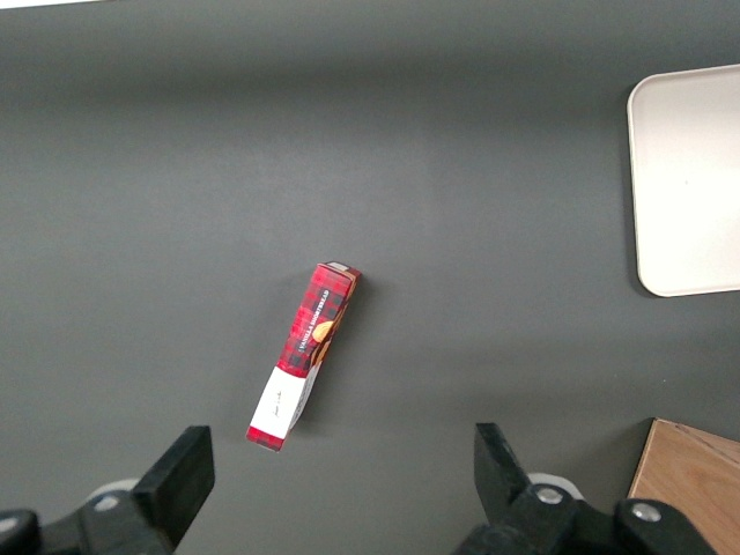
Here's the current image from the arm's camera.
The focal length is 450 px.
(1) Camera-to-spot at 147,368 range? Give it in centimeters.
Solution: The depth at the spot at 147,368 is 59 centimeters.
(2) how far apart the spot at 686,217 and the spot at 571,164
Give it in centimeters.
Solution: The 3D distance between the spot at 686,217 and the spot at 571,164 comes to 16 centimeters.
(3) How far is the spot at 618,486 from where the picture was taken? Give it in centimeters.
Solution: The distance from the camera to the spot at 618,486 is 59 centimeters.
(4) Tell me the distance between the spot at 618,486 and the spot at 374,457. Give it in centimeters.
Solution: The spot at 618,486 and the spot at 374,457 are 32 centimeters apart.
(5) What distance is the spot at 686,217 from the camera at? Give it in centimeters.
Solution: The spot at 686,217 sits 55 centimeters from the camera.
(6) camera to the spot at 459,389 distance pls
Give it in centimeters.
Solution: In camera coordinates, the spot at 459,389 has a depth of 58 centimeters.
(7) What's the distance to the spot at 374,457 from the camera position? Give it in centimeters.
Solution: Relative to the camera, the spot at 374,457 sits at a depth of 59 centimeters.
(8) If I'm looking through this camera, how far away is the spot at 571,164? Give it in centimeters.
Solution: The spot at 571,164 is at a depth of 55 centimeters.
